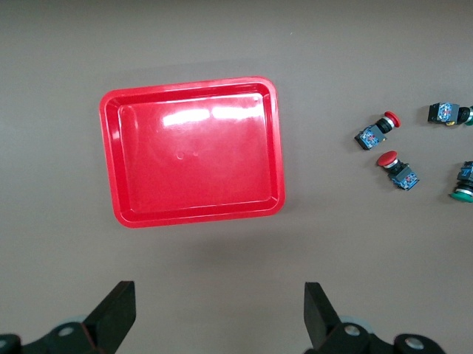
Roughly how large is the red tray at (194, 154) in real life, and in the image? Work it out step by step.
Physical size ≈ 33.0 cm
Edges: (106, 161), (280, 143)
Apparent size = sqrt((280 - 106)^2 + (161 - 143)^2) = 175 px
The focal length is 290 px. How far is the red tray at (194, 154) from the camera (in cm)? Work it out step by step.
Depth = focal length * physical size / apparent size = 290 * 33.0 / 175 = 54.7 cm
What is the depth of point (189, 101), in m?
0.555
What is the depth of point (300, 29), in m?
0.543
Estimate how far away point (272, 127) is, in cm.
54.2
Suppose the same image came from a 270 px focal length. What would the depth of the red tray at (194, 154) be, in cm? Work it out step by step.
Depth = focal length * physical size / apparent size = 270 * 33.0 / 175 = 50.9 cm
